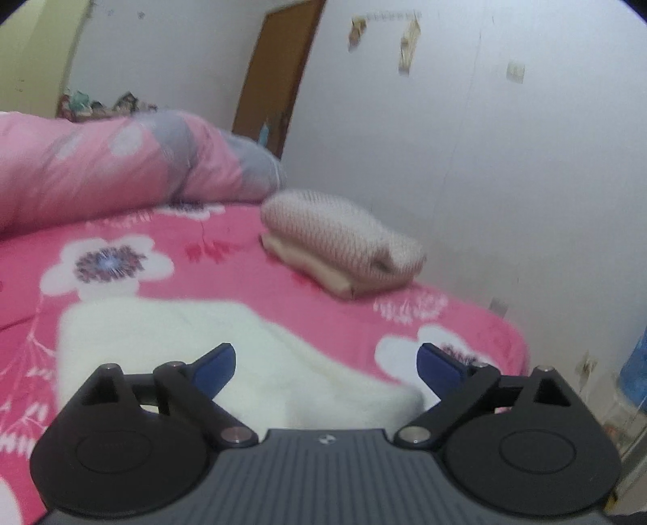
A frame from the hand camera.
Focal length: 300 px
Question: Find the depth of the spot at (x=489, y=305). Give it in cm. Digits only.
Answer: 117.4

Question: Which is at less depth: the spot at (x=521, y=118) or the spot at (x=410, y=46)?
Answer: spot at (x=521, y=118)

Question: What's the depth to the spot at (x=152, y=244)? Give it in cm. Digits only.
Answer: 51.0

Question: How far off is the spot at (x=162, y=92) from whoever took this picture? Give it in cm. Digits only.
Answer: 182.7

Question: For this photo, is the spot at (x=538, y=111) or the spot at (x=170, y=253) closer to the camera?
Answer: spot at (x=170, y=253)

